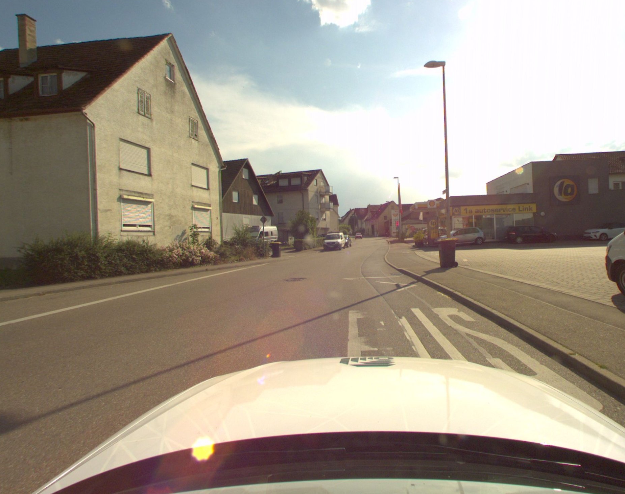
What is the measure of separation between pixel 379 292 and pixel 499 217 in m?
23.6

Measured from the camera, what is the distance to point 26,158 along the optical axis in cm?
1541

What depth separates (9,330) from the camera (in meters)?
6.63

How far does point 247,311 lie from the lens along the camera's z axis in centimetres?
695

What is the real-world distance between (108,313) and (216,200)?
55.8ft

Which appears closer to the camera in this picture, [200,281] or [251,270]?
[200,281]

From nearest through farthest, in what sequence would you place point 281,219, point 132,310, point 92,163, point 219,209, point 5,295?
point 132,310 < point 5,295 < point 92,163 < point 219,209 < point 281,219

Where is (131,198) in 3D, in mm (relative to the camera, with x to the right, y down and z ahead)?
(-8212, -2282, 16710)

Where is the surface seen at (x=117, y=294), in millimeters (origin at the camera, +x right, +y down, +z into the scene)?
(-5334, 1292, 10245)

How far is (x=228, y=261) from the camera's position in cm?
1953

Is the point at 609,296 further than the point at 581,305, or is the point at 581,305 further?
the point at 609,296

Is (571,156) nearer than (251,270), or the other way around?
(251,270)

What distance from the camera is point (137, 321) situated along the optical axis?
22.2 feet

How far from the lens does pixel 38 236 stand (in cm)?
1544

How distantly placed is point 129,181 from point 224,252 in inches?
220

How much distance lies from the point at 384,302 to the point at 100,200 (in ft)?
44.6

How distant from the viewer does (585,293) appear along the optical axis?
576 centimetres

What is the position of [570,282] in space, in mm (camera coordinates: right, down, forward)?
(6166, 854, 7011)

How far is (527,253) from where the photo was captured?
14.0m

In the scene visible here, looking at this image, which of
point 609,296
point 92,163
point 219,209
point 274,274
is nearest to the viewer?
point 609,296

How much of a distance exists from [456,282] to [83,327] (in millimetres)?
7989

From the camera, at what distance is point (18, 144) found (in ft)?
50.9

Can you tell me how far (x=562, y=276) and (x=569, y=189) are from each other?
24.0 meters
